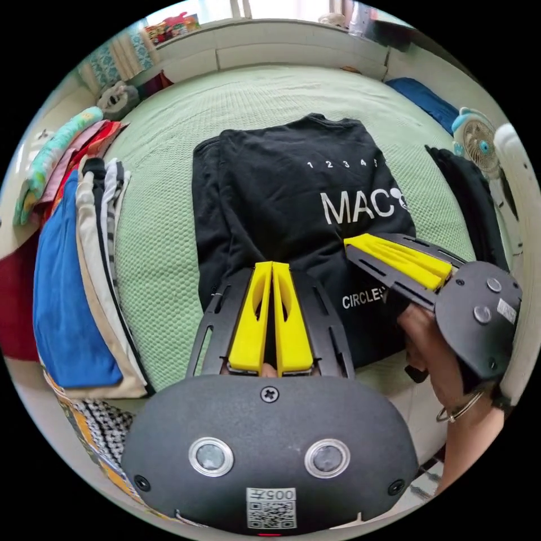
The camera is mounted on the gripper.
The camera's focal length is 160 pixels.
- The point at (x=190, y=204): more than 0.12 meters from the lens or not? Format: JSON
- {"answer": true}
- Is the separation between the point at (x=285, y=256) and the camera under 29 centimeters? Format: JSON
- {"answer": true}
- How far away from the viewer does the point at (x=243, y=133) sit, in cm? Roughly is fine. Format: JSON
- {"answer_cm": 17}
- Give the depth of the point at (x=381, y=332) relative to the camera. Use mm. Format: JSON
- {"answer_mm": 141}
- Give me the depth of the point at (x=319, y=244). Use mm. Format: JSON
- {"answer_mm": 161}
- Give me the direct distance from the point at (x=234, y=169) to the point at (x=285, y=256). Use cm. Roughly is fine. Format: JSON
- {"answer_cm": 13}
